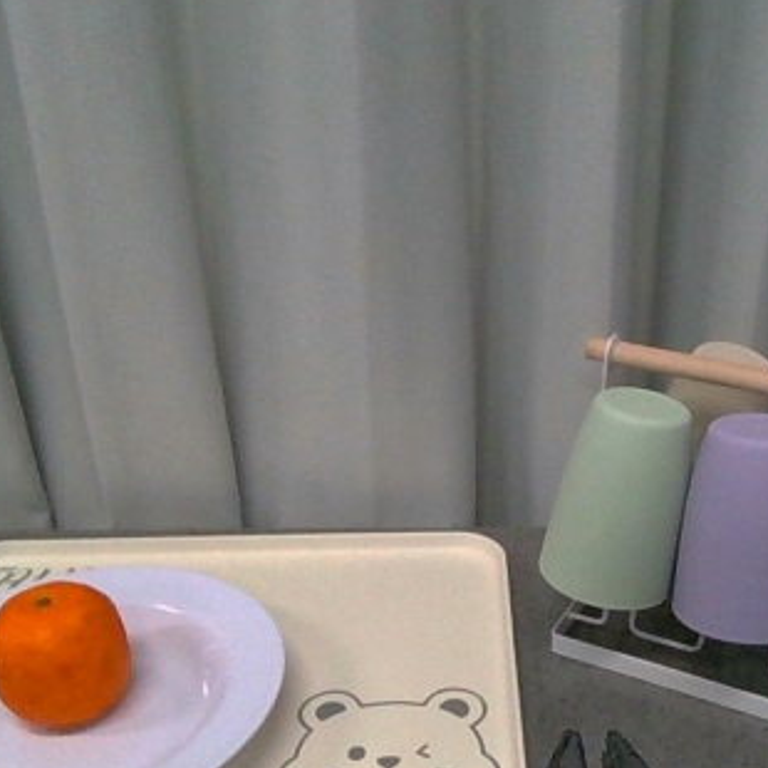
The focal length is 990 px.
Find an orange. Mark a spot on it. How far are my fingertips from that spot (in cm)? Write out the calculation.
Where the fingertips would meet: at (562, 754), depth ≈ 10.0 cm
Orange: at (55, 645), depth ≈ 50.5 cm
Forward = object depth − fingertip depth = 50.5 − 10.0 = 40.5 cm
Right of the fingertips ≈ -22.8 cm
Down from the fingertips ≈ 3.5 cm
Distance = √(forward² + right² + down²) = √(40.5² + (-22.8)² + 3.5²) = 46.6 cm
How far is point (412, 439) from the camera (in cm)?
70.6
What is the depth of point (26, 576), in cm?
68.5
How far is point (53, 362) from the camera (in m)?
0.69
